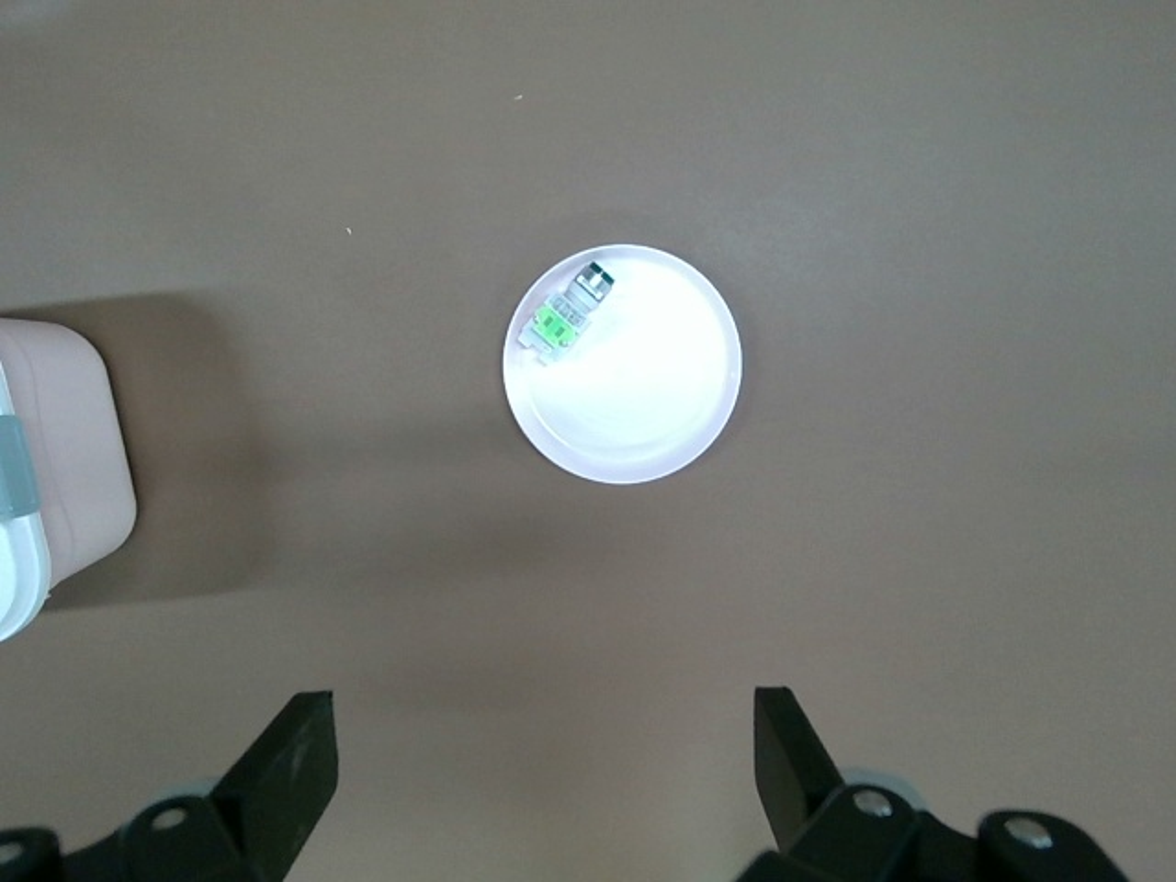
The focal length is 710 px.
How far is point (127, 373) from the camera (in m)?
0.584
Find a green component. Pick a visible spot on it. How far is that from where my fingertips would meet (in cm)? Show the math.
Where the fingertips would meet: at (545, 702), depth ~ 16.4 cm
Green component: at (554, 326), depth ~ 53.5 cm
Ahead = object depth - fingertip depth = 53.5 - 16.4 = 37.1 cm
Right of the fingertips ~ -1.8 cm
Down from the fingertips ~ -14.8 cm
Straight-line distance = sqrt(ahead**2 + right**2 + down**2) = sqrt(37.1**2 + (-1.8)**2 + (-14.8)**2) = 40.0 cm
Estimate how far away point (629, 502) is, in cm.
58.5
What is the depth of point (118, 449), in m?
0.576
